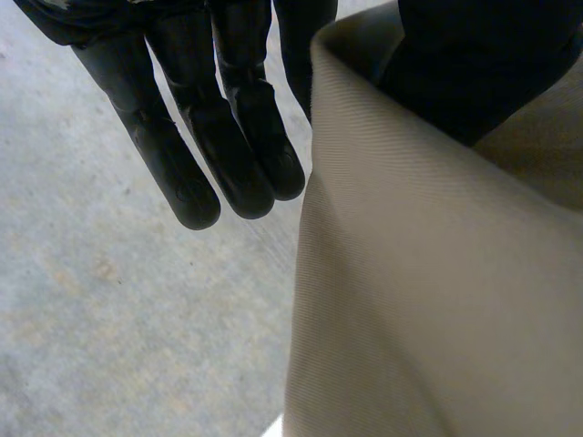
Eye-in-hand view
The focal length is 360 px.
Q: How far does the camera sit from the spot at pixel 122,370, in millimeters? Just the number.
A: 603
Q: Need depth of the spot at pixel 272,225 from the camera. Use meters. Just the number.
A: 0.693
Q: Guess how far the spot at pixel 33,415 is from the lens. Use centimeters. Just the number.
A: 56.5
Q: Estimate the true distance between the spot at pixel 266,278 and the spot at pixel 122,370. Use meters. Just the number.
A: 0.291
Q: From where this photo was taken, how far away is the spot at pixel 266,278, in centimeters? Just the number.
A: 68.0
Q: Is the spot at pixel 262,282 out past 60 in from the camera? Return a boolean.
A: False
